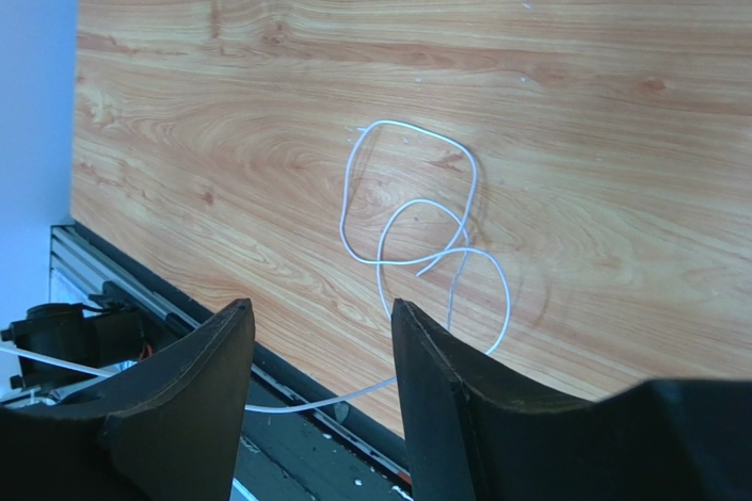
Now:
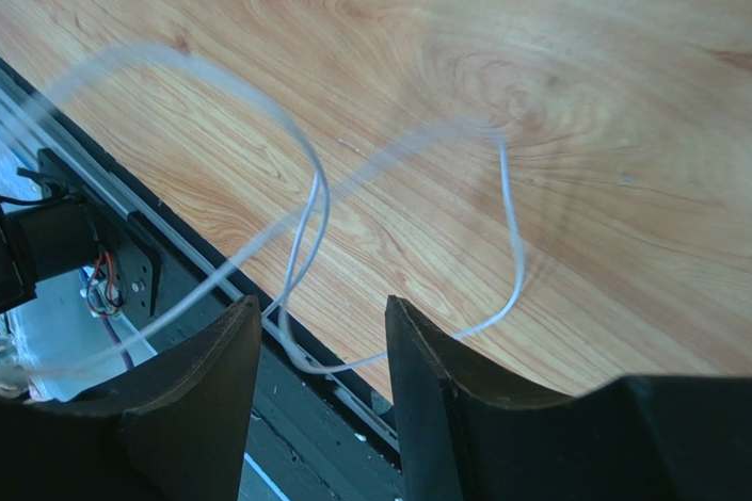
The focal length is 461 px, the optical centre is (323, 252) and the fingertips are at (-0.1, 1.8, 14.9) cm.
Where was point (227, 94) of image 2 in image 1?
[233, 219]
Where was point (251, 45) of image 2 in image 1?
[246, 190]
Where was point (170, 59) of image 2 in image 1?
[201, 206]
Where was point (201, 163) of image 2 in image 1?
[218, 265]
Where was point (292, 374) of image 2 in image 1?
[283, 405]
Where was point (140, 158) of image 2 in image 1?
[178, 271]
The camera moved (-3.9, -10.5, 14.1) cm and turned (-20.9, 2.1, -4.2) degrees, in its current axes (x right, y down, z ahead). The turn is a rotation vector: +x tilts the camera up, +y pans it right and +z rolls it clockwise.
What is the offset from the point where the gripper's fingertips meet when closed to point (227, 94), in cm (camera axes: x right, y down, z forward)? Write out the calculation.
In image 1: (233, 219)
Lens distortion: small
Without the rotation = (233, 219) rotated by (20.9, -2.1, 4.2) degrees = (214, 28)
Disparity in y = 28 - 94 = -66 px
Pixels from centre = 28 - 252 = -224 px
Depth = (focal length * move down - pixels from centre * move ahead) / disparity = (461 * (-10.5) - (-224) * 14.1) / (-66) = (-4840.5 - (-3158.4)) / (-66) = -1682.1 / (-66) = 25.5 cm
Right of the camera = (x - centre x) * depth / focal length = (227 - 323) * 25.5 / 461 = -5.3 cm
Down from the camera = (y - centre y) * depth / focal length = (94 - 252) * 25.5 / 461 = -8.7 cm
From the fingertips = (right, down, depth) - fingertips = (-5.3, -8.7, 25.5) - (-0.1, 1.8, 14.9) = (-5.2, -10.5, 10.6) cm
Between the fingers? no
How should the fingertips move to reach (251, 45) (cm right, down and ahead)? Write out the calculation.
In image 1: (246, 190)
Lens distortion: small
Without the rotation = (246, 190) rotated by (20.9, -2.1, 4.2) degrees = (229, -7)
Disparity in y = -7 - 45 = -52 px
Pixels from centre = -7 - 252 = -259 px
Depth = (focal length * move down - pixels from centre * move ahead) / disparity = (461 * (-10.5) - (-259) * 14.1) / (-52) = (-4840.5 - (-3651.9)) / (-52) = -1188.6 / (-52) = 22.9 cm
Right of the camera = (x - centre x) * depth / focal length = (251 - 323) * 22.9 / 461 = -3.6 cm
Down from the camera = (y - centre y) * depth / focal length = (45 - 252) * 22.9 / 461 = -10.3 cm
From the fingertips = (right, down, depth) - fingertips = (-3.6, -10.3, 22.9) - (-0.1, 1.8, 14.9) = (-3.5, -12.1, 8.0) cm
Between the fingers? no
